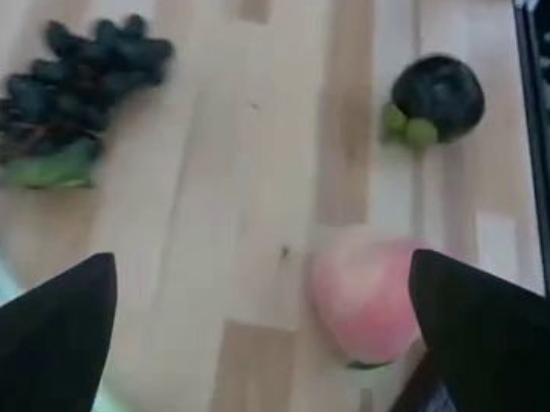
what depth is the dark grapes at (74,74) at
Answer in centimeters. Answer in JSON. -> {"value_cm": 27.8}
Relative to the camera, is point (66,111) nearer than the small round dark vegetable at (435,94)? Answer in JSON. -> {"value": true}
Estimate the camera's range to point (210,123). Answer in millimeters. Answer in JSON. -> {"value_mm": 341}
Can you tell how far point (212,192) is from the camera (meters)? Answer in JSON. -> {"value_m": 0.325}
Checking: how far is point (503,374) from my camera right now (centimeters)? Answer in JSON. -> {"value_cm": 8.3}
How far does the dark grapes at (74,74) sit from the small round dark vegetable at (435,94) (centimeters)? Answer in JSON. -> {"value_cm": 23.7}
